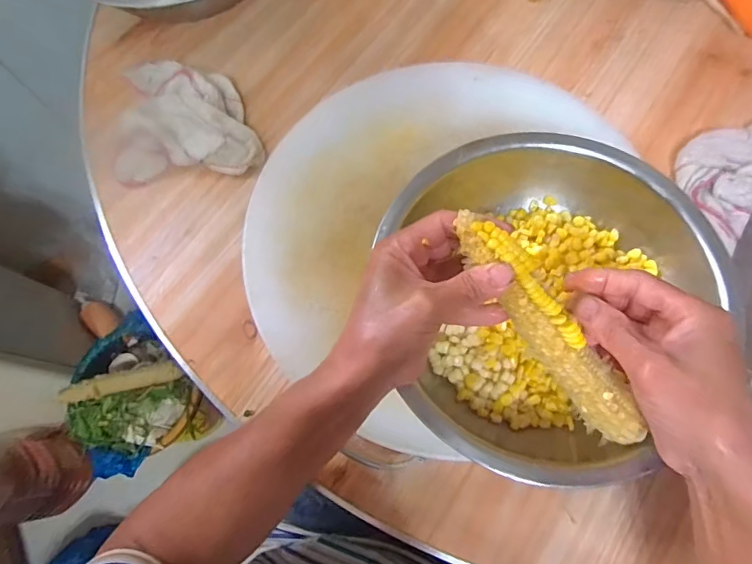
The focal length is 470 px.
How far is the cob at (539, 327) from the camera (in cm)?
31.2
